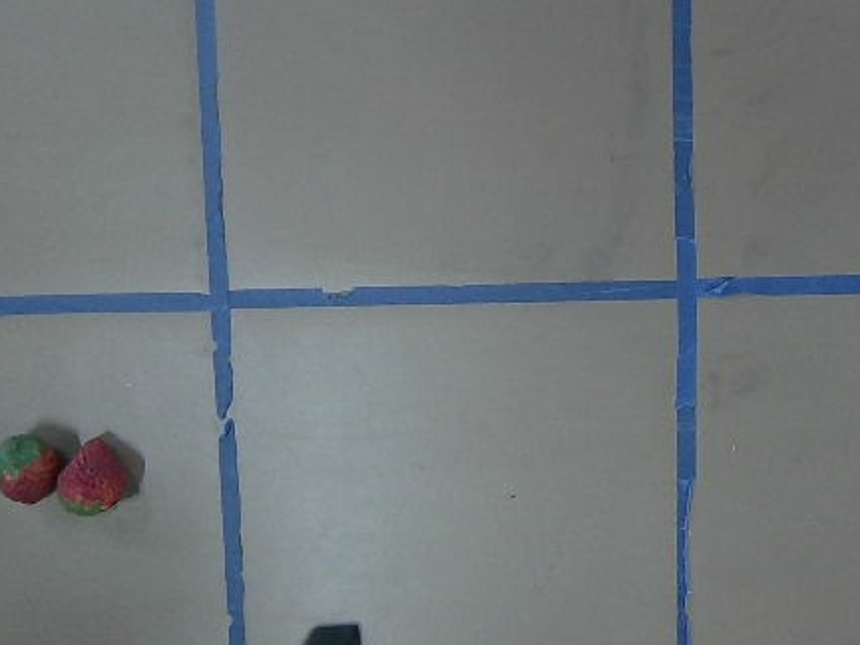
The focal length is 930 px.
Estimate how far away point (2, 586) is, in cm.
49.8
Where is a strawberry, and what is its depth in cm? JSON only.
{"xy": [94, 480], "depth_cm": 46.9}
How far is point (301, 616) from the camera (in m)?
0.497
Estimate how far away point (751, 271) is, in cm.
47.8
